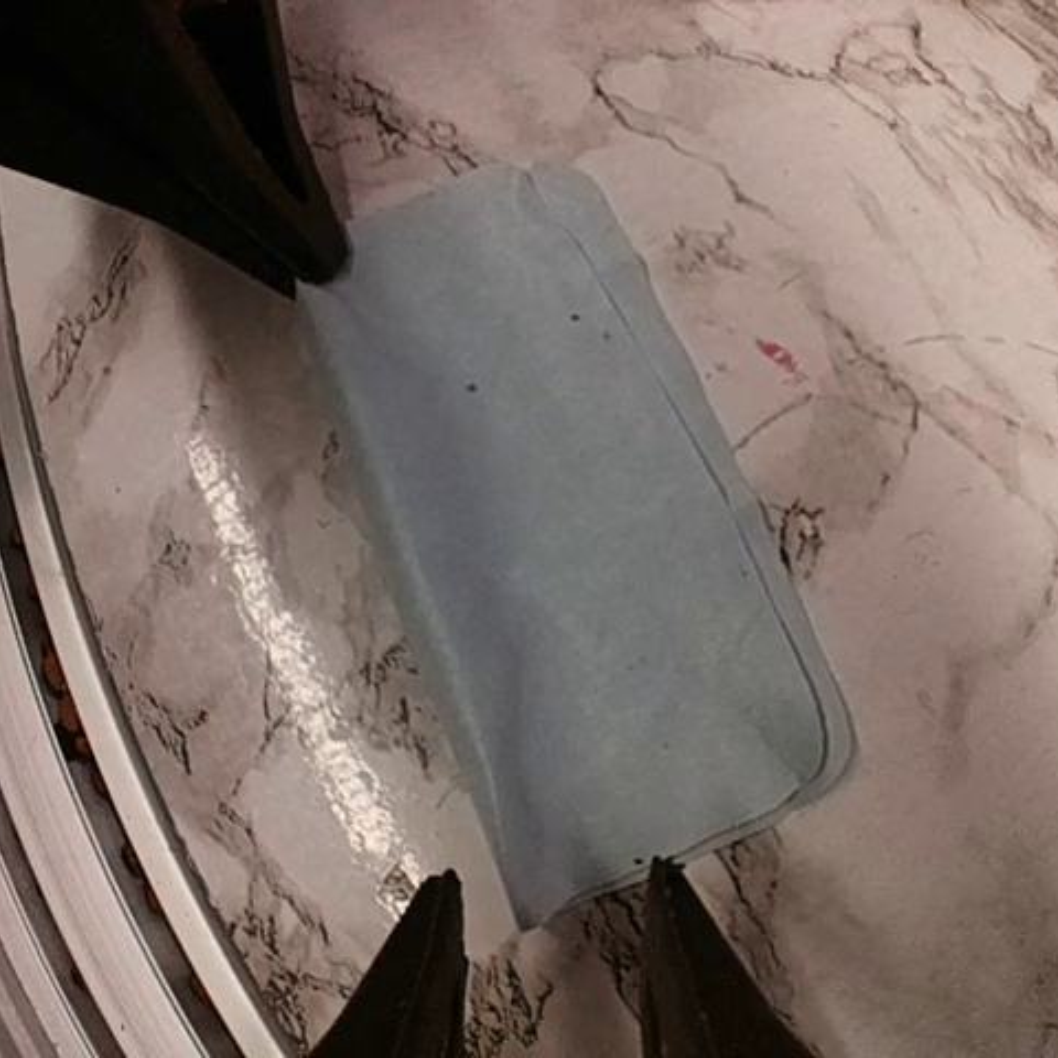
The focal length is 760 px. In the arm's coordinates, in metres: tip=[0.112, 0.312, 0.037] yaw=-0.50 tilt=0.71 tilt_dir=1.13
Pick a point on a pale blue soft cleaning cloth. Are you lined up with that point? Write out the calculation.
Pale blue soft cleaning cloth: at (609, 629)
Where the gripper would land if lowered vertically: (560, 871)
Error right in the picture ≈ 0.009 m
Error up in the picture ≈ 0.042 m
Picture right, in the arm's axes = (cos(yaw), sin(yaw)) = (cos(-0.50), sin(-0.50)) = (0.878, -0.479)
Picture up, in the arm's axes = (-sin(yaw), cos(yaw)) = (0.479, 0.878)
Move = error right · picture right + error up · picture up = 0.009 · (0.878, -0.479) + 0.042 · (0.479, 0.878) = (0.028, 0.033) m
Goal = tip + move = (0.112, 0.312) + (0.028, 0.033) = (0.140, 0.345) m
Distance to move = √(0.028² + 0.033²) = 0.043 m
Lined up (within 0.02 m)? 0.043 ≥ 0.02, so no
